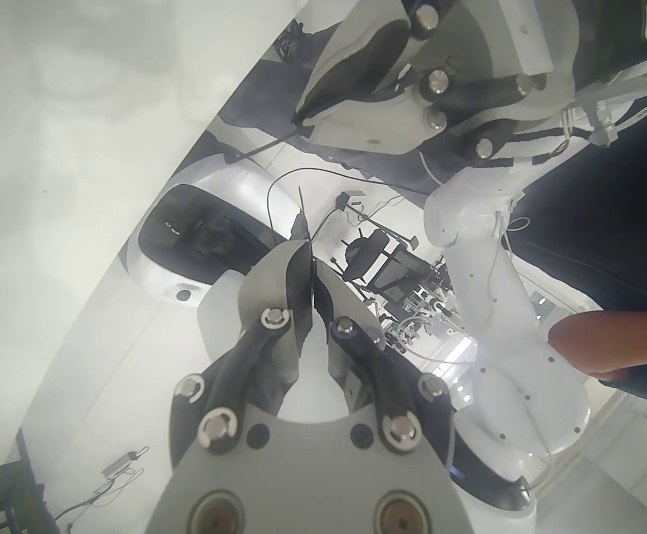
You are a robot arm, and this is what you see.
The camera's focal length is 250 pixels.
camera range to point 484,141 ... 0.099 meters
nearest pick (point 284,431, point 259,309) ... point 284,431
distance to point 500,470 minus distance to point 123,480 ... -1.711 meters
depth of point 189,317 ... 1.445 meters
